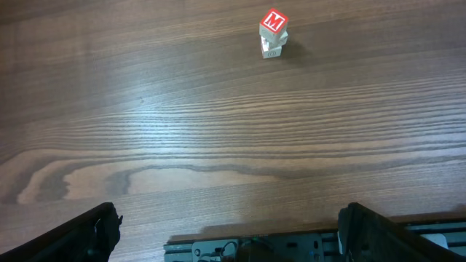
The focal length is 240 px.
1. What planar nudge makes the fingers point straight at the cube at (274, 22) in centimetres? A rough figure will do.
Right by 6 centimetres; up by 6 centimetres.
2. Along the approach axis only, how far from the fingertips to the cube at (274, 22) in centimetres? A rough figure will do.
29 centimetres.
